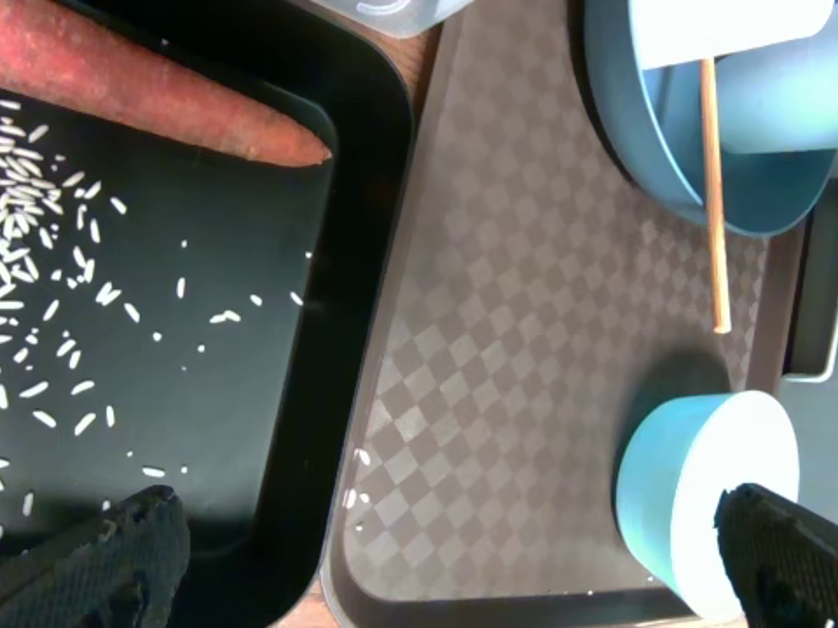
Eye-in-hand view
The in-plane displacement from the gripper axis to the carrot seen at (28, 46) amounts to 10.5 cm left and 7.1 cm up.
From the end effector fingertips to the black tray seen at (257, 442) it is 12.3 cm.
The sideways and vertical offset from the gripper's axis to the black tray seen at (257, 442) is 6.7 cm left and 5.5 cm down.
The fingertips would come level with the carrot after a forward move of 8.6 cm.
